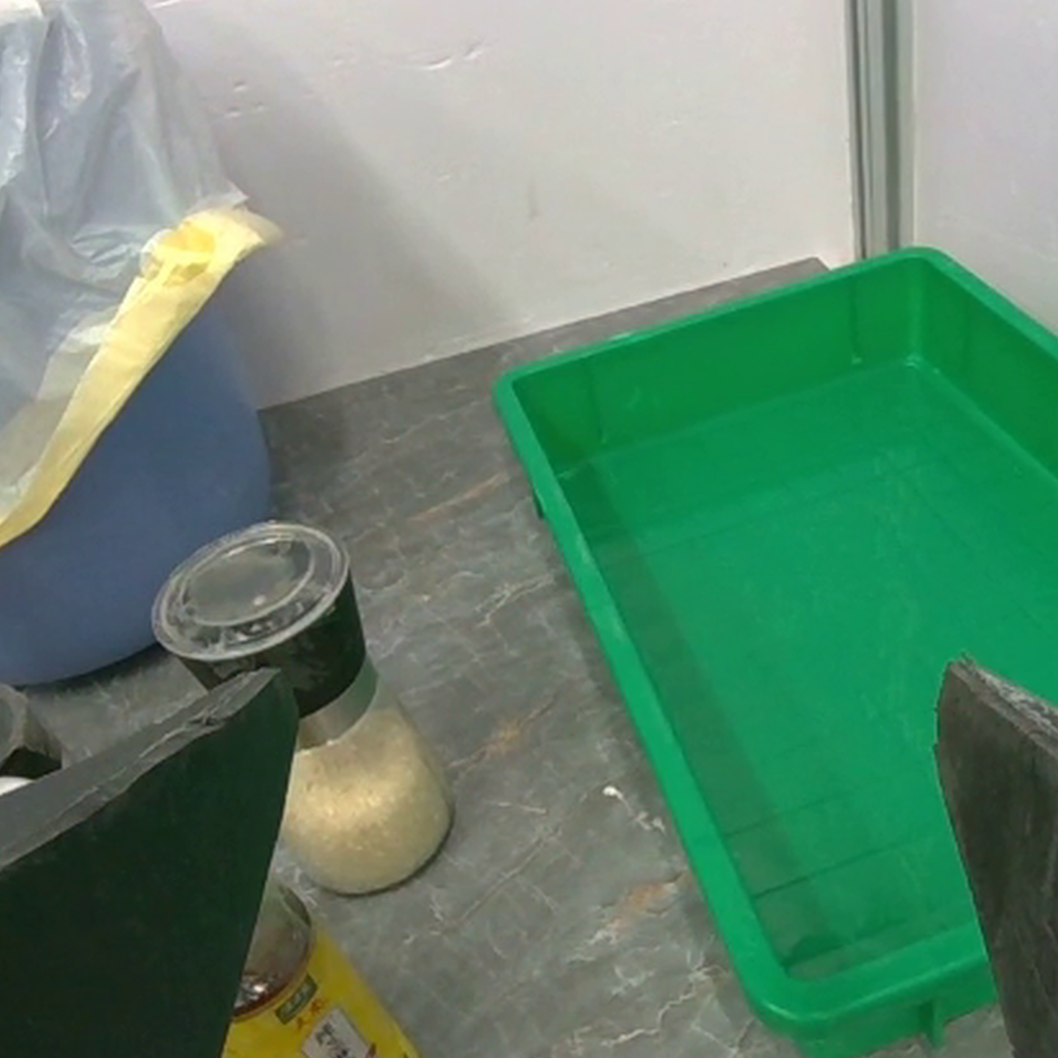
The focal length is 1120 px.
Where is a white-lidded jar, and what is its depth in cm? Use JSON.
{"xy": [258, 606], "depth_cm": 34.0}
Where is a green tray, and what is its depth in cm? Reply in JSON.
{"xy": [863, 495], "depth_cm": 53.5}
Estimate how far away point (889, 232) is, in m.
0.72
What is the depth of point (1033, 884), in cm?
11.5
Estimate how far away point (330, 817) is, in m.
0.39
